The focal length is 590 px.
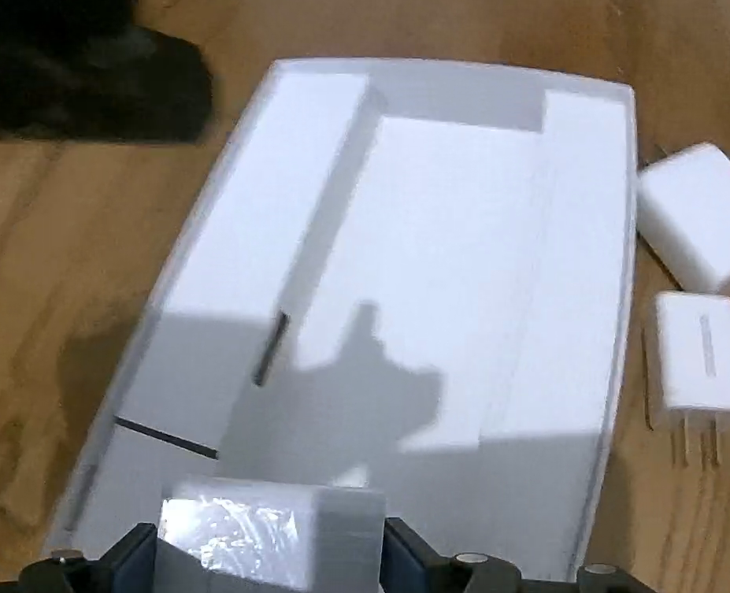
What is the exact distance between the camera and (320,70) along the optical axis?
0.792ft

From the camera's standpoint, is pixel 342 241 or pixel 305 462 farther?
pixel 342 241

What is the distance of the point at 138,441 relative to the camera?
17.6 centimetres

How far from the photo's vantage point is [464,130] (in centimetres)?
24.7

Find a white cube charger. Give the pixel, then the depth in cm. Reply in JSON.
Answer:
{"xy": [710, 229], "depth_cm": 18.1}

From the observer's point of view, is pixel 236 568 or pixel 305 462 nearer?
pixel 236 568

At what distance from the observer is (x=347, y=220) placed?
232 millimetres

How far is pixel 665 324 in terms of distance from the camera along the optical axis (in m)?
0.180

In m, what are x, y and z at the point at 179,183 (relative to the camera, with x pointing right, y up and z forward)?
(-0.088, 0.057, 0.273)

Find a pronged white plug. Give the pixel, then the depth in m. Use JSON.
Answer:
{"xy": [698, 363], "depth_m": 0.170}

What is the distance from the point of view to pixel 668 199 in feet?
0.627

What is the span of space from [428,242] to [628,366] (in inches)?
3.38

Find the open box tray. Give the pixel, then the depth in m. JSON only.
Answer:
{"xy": [442, 249], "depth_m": 0.218}

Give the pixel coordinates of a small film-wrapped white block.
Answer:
(269, 587)

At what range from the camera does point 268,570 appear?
0.107 metres

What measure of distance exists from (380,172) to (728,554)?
0.193 meters

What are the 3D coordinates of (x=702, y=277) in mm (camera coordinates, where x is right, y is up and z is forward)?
(122, 12, 186)

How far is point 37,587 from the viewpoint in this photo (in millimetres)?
69

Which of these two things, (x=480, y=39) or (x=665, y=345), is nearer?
(x=665, y=345)

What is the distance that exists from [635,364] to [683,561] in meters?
0.069

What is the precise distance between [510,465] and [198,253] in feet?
0.426
